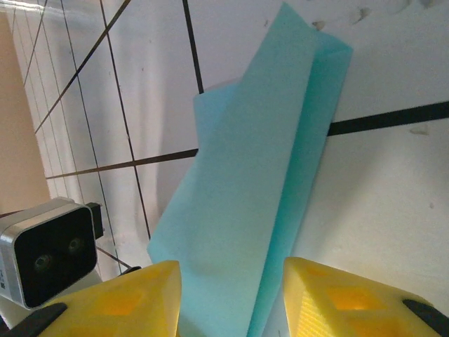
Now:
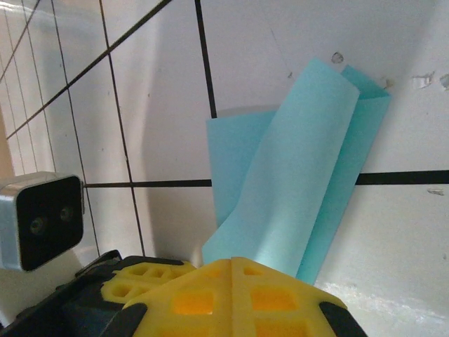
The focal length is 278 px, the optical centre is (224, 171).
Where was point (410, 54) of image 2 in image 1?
out of view
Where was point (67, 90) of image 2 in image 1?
[77, 77]
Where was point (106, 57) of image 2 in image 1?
[106, 36]
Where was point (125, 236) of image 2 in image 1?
[132, 215]
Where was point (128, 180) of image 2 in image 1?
[131, 159]
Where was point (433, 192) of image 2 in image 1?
[416, 132]
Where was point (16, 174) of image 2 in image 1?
[44, 166]
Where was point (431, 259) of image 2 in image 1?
[417, 210]
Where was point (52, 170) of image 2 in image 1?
[70, 158]
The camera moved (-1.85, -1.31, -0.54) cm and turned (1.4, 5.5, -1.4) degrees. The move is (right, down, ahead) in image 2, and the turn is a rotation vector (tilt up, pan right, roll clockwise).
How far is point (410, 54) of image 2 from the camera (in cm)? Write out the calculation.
Match in image 1: out of view, so can't triangulate
Depth ≈ 7.9 cm
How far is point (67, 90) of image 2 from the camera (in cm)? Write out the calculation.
Match in image 1: (77, 77)
Lens distortion: small
With the camera's turn undone = (77, 77) rotated by (-1.4, -5.5, 1.4) degrees = (45, 75)
Shift in x = 45 − 67 = -22 px
Pixels from centre = 45 − 224 = -179 px
Depth = (focal length × move right − pixels from centre × move ahead) ÷ shift = (278 × (-1.85) − (-179) × (-0.54)) ÷ (-22) = (-514.3 − 96.66) ÷ (-22) = -610.96 ÷ (-22) = 27.8 cm
